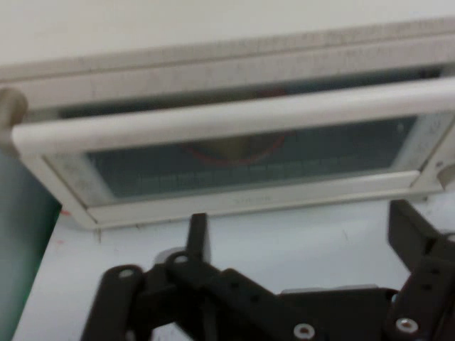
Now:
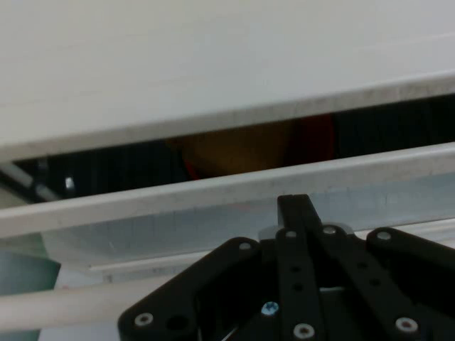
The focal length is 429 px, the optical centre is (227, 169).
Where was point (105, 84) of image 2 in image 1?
[132, 24]
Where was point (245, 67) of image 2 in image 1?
[227, 18]
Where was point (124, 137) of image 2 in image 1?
[144, 58]
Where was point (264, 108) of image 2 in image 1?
[238, 42]
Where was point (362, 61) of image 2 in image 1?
[301, 17]
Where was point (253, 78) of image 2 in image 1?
[232, 24]
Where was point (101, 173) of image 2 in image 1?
hidden
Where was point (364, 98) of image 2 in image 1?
[302, 40]
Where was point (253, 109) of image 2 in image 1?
[231, 42]
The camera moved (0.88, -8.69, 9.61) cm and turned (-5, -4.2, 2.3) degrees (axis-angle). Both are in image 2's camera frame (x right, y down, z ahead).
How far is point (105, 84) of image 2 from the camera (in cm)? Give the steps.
In image 1: (132, 24)
Lens distortion: small
With the camera's turn undone = (132, 24) rotated by (5, 4.2, -2.3) degrees = (155, -13)
Disparity in y = -13 - 84 = -97 px
Pixels from centre = -13 - 169 = -182 px
Depth = (focal length · move down - pixels from centre · move ahead) / disparity = (429 · (-8.69) - (-182) · 9.61) / (-97) = (-3728.01 - (-1749.02)) / (-97) = -1978.99 / (-97) = 20.4 cm
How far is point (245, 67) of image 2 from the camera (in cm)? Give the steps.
In image 1: (227, 18)
Lens distortion: small
With the camera's turn undone = (227, 18) rotated by (5, 4.2, -2.3) degrees = (252, -26)
Disparity in y = -26 - 67 = -93 px
Pixels from centre = -26 - 169 = -195 px
Depth = (focal length · move down - pixels from centre · move ahead) / disparity = (429 · (-8.69) - (-195) · 9.61) / (-93) = (-3728.01 - (-1873.95)) / (-93) = -1854.06 / (-93) = 19.9 cm
